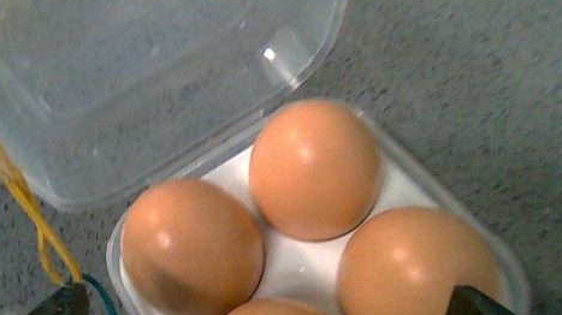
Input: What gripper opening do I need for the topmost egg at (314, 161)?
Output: 3.9 centimeters
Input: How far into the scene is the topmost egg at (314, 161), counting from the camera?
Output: 13.5 centimeters
